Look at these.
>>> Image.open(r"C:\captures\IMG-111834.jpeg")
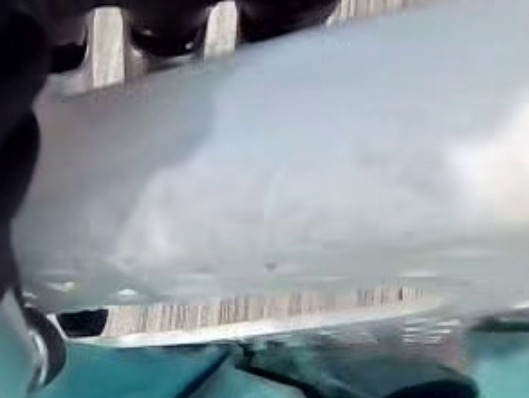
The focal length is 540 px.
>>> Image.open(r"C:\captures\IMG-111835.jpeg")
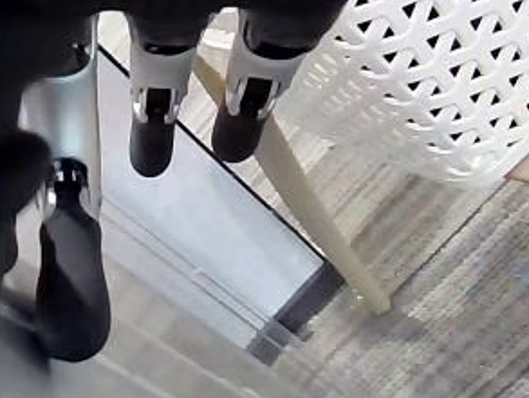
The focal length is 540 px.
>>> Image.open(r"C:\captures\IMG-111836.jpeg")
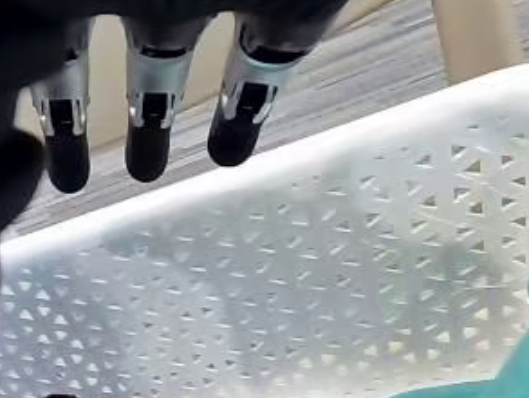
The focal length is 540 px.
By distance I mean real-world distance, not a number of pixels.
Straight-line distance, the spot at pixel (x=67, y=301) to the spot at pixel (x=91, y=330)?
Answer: Close to 0.019 meters.
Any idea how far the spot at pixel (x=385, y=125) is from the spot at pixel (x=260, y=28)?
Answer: My estimate is 0.090 meters.
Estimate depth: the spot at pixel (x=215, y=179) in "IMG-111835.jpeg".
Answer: Roughly 0.726 meters from the viewpoint.
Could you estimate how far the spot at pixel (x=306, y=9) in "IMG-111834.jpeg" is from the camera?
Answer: It's 0.086 meters away.
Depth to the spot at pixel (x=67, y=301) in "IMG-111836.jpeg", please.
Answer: 0.232 meters.
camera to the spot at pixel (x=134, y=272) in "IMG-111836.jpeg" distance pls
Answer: Close to 0.224 meters.
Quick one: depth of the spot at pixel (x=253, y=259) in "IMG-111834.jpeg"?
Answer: 0.080 meters, roughly.
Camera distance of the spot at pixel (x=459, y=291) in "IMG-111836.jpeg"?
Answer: 0.226 meters from the camera.
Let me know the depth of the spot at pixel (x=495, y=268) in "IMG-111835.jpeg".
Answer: It's 0.762 meters away.
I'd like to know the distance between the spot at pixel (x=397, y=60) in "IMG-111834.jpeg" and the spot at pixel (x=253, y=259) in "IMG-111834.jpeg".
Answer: Somewhere around 0.031 meters.
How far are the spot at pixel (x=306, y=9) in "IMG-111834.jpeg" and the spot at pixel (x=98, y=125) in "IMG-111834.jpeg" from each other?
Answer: ~0.036 meters
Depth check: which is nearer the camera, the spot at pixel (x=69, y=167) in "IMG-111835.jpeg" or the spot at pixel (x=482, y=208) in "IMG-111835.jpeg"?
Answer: The spot at pixel (x=69, y=167) in "IMG-111835.jpeg" is in front.
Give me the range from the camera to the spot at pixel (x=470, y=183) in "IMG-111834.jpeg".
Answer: Estimated at 0.069 meters.
